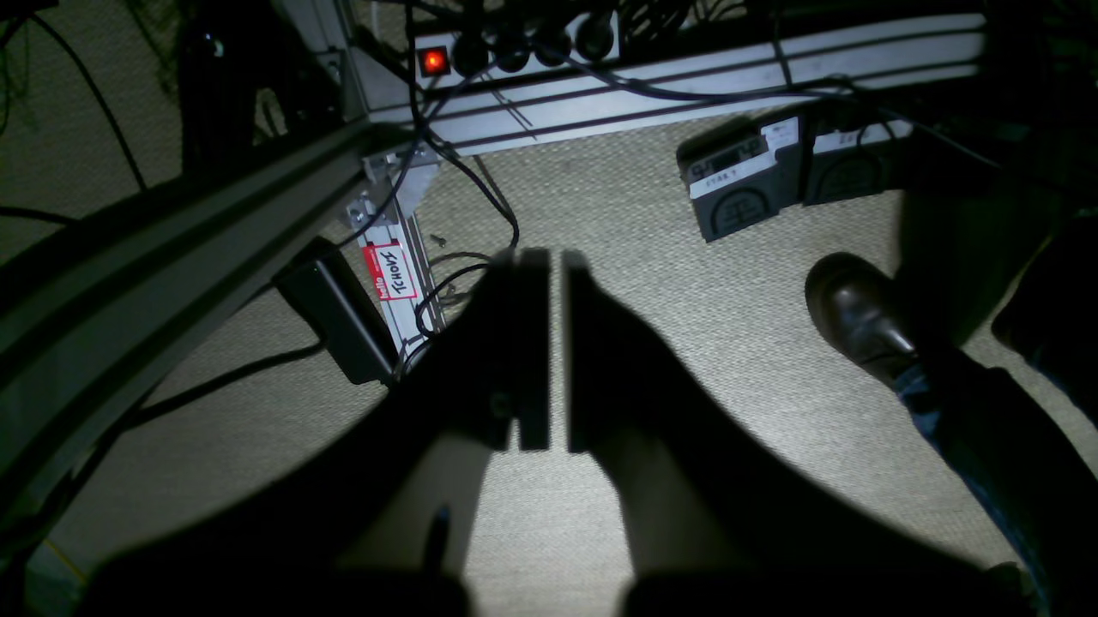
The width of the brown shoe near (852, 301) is twelve centimetres.
